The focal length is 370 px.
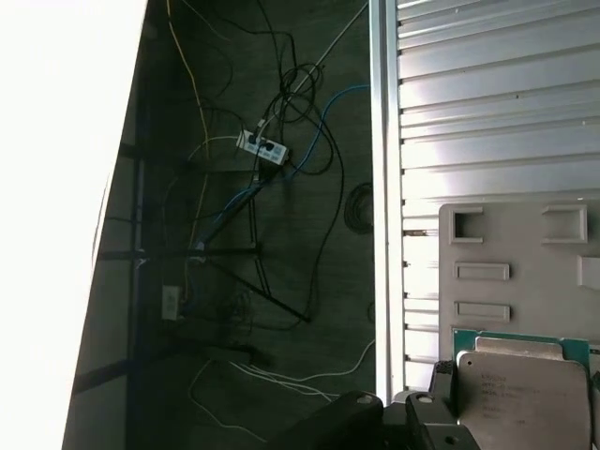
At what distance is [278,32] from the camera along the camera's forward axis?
1361 millimetres

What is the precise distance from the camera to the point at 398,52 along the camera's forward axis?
1.244 feet

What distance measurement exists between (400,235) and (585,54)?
0.23 metres

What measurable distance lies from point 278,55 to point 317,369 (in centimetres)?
113.3

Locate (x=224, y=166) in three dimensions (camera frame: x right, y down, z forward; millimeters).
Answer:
(-282, -252, 1424)

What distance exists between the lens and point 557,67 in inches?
13.05

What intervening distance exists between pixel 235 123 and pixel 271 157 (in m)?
0.22

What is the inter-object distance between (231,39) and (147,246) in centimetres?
90.0

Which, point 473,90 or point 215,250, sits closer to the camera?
point 473,90

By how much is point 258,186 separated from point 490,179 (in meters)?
1.08

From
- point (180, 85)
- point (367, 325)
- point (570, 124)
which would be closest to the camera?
point (570, 124)

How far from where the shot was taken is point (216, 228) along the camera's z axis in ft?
4.68

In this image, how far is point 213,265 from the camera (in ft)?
4.72

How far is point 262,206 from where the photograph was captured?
1.38 m

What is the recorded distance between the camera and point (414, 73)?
37.3 centimetres

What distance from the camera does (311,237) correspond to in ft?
4.27

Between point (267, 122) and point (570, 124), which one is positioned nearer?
point (570, 124)

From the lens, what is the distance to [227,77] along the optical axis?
1439 millimetres

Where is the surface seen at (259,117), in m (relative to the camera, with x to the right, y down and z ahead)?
(-0.145, -0.425, 1.378)

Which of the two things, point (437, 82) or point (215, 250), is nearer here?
point (437, 82)

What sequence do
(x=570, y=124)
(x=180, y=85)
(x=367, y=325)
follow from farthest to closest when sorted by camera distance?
(x=180, y=85) > (x=367, y=325) > (x=570, y=124)

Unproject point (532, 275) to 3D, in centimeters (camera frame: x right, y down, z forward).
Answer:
(18.3, 3.4, 28.7)

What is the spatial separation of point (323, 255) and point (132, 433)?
113.6 cm
